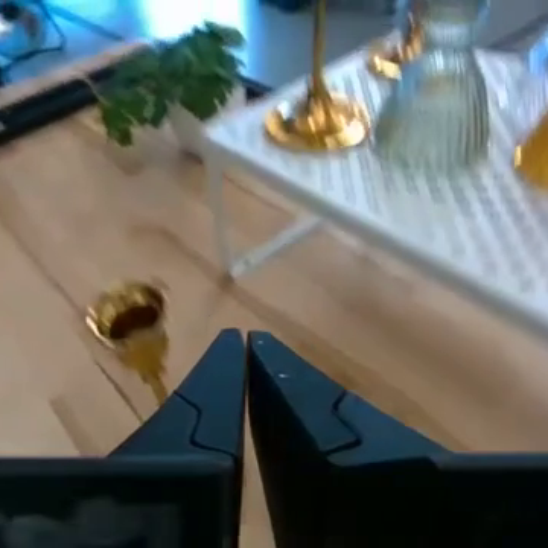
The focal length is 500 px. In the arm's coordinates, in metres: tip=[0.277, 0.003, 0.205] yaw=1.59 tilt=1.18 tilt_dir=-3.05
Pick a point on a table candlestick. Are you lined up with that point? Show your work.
Table candlestick: pixel (128, 323)
Going straight down, the gripper lands: below the picture
Offset right in the picture ~ -0.053 m
Offset up in the picture ~ 0.063 m
Picture right, in the arm's axes = (cos(yaw), sin(yaw)) = (cos(1.59), sin(1.59)) = (-0.019, 1.000)
Picture up, in the arm's axes = (-sin(yaw), cos(yaw)) = (-1.000, -0.019)
Move = offset right * picture right + offset up * picture up = -0.053 * (-0.019, 1.000) + 0.063 * (-1.000, -0.019) = (-0.062, -0.054) m
Goal = tip + move = (0.277, 0.003) + (-0.062, -0.054) = (0.215, -0.051) m
Length of the move = sqrt((-0.062)**2 + (-0.054)**2) = 0.082 m
Lined up (within 0.02 m)? 0.082 >= 0.02, so no
